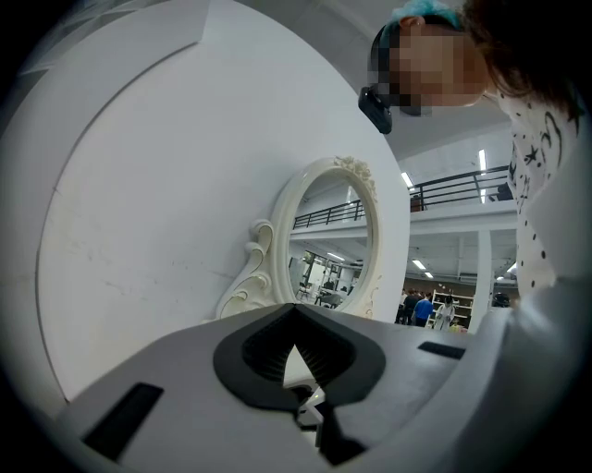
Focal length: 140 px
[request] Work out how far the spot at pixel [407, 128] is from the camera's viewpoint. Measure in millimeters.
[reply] approx. 2858 mm
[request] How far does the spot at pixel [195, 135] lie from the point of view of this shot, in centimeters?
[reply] approx. 28.7 cm
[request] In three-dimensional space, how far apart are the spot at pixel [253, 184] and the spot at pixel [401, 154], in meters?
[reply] approx. 5.583 m
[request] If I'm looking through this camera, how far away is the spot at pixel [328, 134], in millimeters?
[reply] approx. 525 mm
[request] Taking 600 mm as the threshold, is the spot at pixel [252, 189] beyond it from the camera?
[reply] no
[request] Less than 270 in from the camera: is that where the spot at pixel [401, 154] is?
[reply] yes
